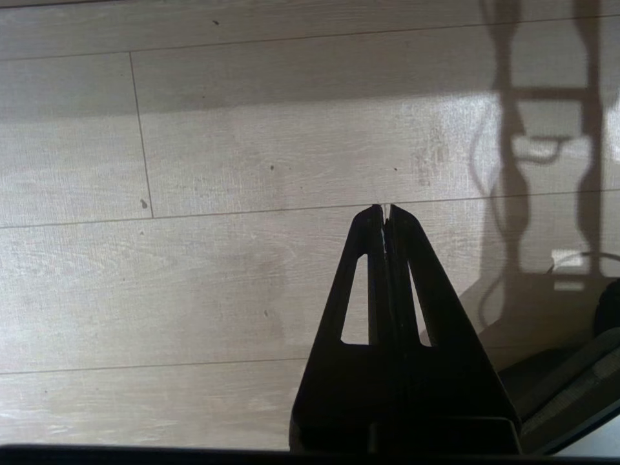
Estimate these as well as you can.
From the lens, the surface at (298, 329) is about 546 millimetres away.
From the lens, the surface at (464, 218) is about 497 millimetres away.
From the lens, the surface at (274, 121) is about 500 millimetres away.
From the lens, the surface at (39, 197) is about 549 millimetres away.
From the lens, the surface at (254, 333) is about 554 millimetres away.
From the lens, the surface at (194, 351) is about 567 millimetres away.
